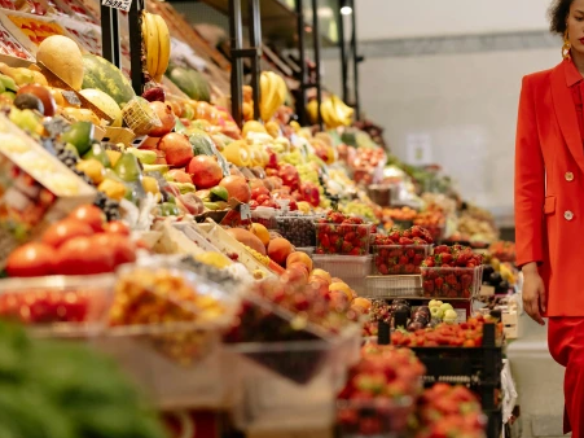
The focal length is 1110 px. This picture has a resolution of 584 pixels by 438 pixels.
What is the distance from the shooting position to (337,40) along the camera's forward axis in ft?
39.2

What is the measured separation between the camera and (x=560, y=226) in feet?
11.4

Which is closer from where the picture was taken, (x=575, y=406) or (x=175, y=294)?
(x=175, y=294)

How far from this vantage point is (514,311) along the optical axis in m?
4.77

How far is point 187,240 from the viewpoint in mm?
3085

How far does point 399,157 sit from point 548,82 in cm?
897

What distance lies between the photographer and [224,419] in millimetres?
2097

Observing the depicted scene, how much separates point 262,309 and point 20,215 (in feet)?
2.09

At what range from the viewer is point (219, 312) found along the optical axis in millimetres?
1961

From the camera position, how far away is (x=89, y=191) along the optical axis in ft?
7.89

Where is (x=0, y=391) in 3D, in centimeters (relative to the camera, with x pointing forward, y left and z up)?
(148, 38, -23)

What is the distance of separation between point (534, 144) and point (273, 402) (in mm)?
1938

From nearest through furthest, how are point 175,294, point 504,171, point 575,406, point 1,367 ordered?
point 1,367
point 175,294
point 575,406
point 504,171

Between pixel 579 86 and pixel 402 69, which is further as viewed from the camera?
pixel 402 69

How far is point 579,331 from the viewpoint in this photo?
3.42 metres

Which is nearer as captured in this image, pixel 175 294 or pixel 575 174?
pixel 175 294

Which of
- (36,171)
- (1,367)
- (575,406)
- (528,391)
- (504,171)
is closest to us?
(1,367)

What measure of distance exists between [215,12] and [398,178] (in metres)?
2.23

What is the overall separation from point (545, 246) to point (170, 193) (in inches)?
49.0

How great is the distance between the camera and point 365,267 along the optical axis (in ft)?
14.1

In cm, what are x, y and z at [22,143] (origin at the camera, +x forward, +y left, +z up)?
(246, 59, 17)

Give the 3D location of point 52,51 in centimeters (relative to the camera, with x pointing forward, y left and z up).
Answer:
(424, 91, 63)

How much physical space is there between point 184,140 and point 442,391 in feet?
8.85
